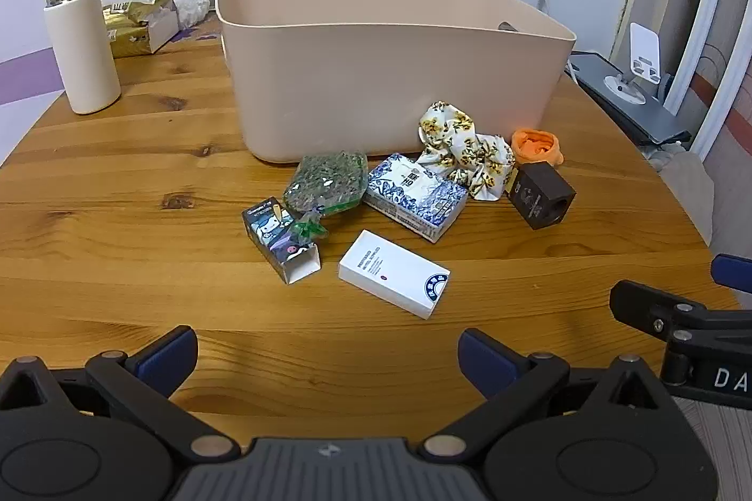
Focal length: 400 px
Euclidean the white bottle at (75, 25)–the beige bin at (335, 59)	0.285 m
the orange scrunchie distance from viewpoint	0.309 m
farther from camera (the beige bin vs the white bottle)	the white bottle
